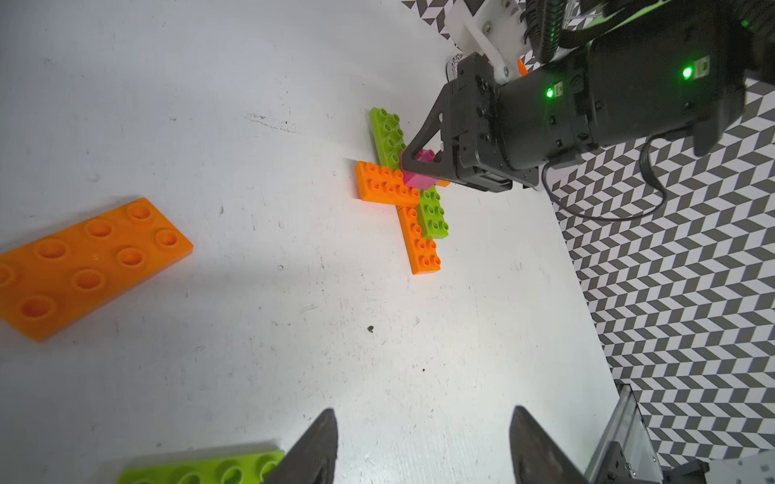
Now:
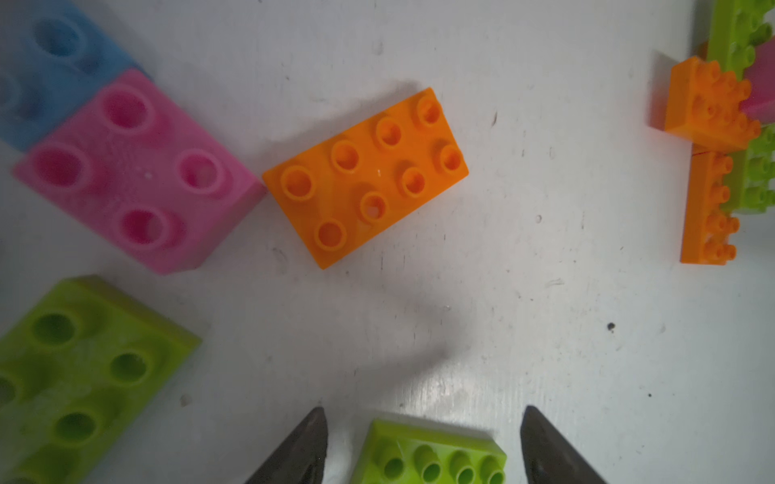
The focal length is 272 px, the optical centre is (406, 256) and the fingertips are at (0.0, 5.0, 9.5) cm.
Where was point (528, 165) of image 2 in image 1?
[261, 235]
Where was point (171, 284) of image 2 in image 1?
out of view
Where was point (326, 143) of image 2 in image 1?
[30, 244]
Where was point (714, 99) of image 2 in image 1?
[382, 180]
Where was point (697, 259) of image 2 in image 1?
[418, 269]
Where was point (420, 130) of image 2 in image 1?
[135, 224]
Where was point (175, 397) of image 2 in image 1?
out of view
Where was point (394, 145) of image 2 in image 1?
[105, 236]
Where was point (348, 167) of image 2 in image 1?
[55, 257]
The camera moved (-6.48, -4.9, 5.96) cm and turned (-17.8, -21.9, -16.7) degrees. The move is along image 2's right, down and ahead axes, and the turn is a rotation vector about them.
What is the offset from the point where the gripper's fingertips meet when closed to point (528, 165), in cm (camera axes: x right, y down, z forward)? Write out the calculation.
In image 1: (261, 235)
Lens distortion: small
With the camera's turn undone = (261, 235) rotated by (17.8, 21.9, 16.7) degrees = (393, 126)
Shift in x = 393 - 528 = -135 px
Pixels from centre = 393 - 406 = -13 px
Depth = (focal length * move right - pixels from centre * move ahead) / shift = (272 * (-6.48) - (-13) * 5.96) / (-135) = (-1762.56 - (-77.48)) / (-135) = -1685.08 / (-135) = 12.5 cm
Right of the camera: about 5.6 cm
Down from the camera: about -3.9 cm
Offset = (right, down, depth) - fingertips = (5.6, -3.9, 12.5) - (0.0, 5.0, 9.5) = (5.6, -8.9, 3.0) cm
Between the fingers? no
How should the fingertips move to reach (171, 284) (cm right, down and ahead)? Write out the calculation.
In image 1: out of view, so can't triangulate
Depth: about 8.0 cm
Right of the camera = (x - centre x) * depth / focal length = (171 - 406) * 8.0 / 272 = -6.9 cm
Down from the camera = (y - centre y) * depth / focal length = (284 - 256) * 8.0 / 272 = 0.8 cm
Offset = (right, down, depth) - fingertips = (-6.9, 0.8, 8.0) - (0.0, 5.0, 9.5) = (-6.9, -4.2, -1.5) cm
Between the fingers? no
